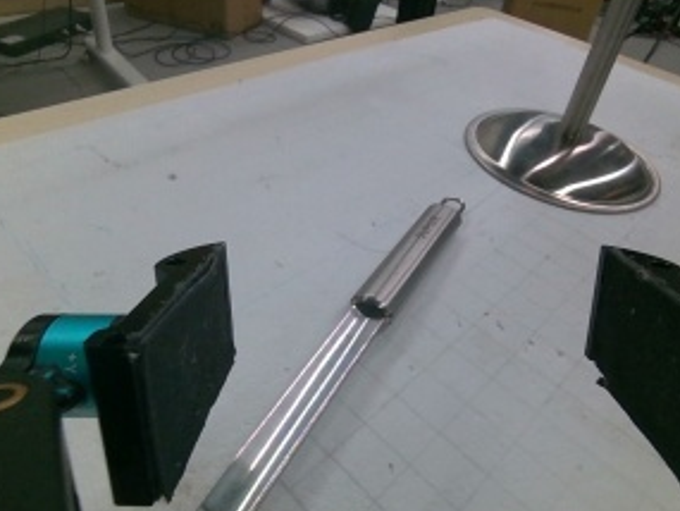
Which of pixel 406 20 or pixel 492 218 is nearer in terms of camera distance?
pixel 492 218

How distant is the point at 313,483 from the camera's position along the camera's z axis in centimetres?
18.7

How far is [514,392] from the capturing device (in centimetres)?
22.5

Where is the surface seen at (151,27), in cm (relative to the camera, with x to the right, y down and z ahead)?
(-77.2, -93.6, 214.0)

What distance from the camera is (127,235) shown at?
27.7 centimetres

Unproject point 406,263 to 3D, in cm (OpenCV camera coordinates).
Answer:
(3.4, 0.4, 26.3)

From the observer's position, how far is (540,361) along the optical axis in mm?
239

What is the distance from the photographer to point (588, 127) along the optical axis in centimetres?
41.6

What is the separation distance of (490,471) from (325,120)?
281 millimetres

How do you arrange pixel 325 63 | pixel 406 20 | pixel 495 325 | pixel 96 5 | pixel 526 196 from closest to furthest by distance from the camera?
1. pixel 495 325
2. pixel 526 196
3. pixel 325 63
4. pixel 406 20
5. pixel 96 5

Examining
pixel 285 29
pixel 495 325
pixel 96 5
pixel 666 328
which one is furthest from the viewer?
pixel 285 29

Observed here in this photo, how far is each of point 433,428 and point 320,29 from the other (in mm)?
2371

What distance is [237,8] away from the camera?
2121 millimetres

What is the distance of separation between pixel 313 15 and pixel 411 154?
91.66 inches

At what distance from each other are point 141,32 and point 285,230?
7.049 feet

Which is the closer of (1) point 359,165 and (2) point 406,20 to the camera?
(1) point 359,165

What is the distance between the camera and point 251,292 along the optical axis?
0.838 ft

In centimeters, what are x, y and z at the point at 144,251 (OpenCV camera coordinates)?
(-10.0, -0.2, 26.9)

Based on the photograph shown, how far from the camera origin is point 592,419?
0.218m

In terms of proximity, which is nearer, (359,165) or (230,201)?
(230,201)

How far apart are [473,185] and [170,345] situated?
30.3 centimetres

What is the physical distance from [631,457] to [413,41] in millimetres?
471

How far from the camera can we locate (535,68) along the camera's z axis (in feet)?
1.768
